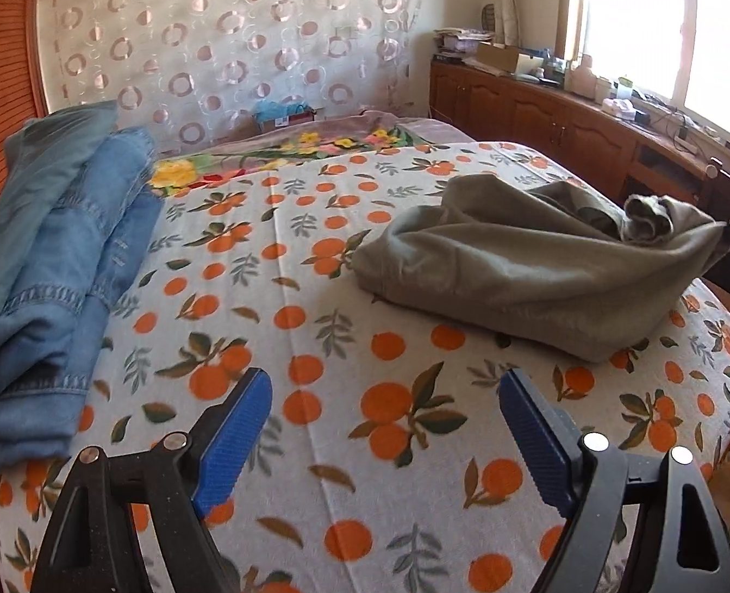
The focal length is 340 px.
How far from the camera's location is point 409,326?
0.207 metres

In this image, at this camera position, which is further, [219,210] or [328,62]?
[328,62]

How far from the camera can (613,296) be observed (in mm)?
166

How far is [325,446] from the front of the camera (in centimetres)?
15.4

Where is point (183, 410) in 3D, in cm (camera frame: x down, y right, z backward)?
(6.6, -10.5, -16.5)

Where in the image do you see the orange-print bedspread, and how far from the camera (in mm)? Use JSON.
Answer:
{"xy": [336, 411], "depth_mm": 168}

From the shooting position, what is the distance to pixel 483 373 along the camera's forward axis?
0.181m

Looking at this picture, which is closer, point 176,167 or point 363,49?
point 176,167

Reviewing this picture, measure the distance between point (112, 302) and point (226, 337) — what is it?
0.365 feet

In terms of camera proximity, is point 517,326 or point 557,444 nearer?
point 557,444

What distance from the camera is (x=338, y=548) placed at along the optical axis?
0.385 feet

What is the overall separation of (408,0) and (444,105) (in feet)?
2.576

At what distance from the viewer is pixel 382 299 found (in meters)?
0.224

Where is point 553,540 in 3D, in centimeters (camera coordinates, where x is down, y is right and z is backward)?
(11.8, 8.7, -10.9)

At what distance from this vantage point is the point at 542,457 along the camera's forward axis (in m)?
0.072

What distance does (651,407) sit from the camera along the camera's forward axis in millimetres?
148

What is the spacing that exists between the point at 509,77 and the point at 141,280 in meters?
1.861

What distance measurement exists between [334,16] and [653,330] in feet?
6.982
